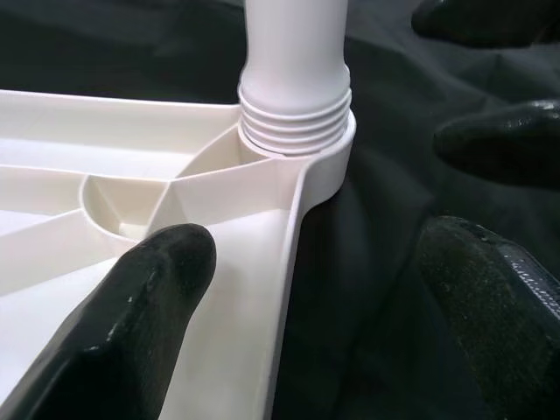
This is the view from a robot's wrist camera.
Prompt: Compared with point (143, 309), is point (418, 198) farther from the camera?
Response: yes

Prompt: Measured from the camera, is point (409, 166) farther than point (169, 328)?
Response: yes

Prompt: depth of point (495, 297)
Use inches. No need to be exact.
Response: 3 inches

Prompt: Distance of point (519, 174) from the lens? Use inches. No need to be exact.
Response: 5 inches

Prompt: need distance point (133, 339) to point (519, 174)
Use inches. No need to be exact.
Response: 5 inches

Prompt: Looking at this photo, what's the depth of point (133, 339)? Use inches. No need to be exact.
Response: 2 inches

